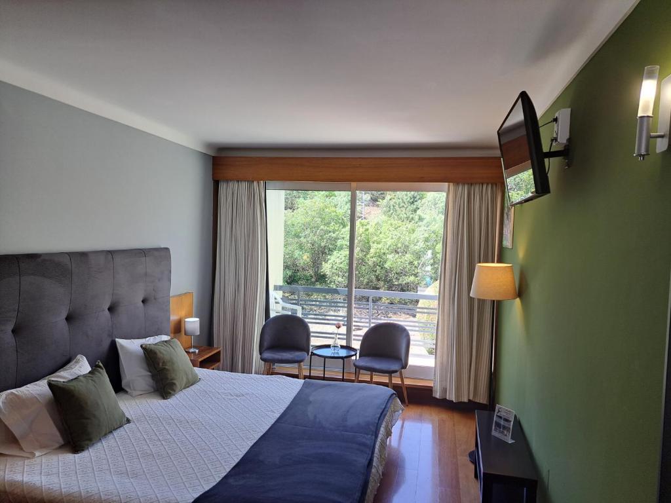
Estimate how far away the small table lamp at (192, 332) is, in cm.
433.2
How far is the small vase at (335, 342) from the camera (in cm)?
476.6
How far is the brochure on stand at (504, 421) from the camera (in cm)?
292.0
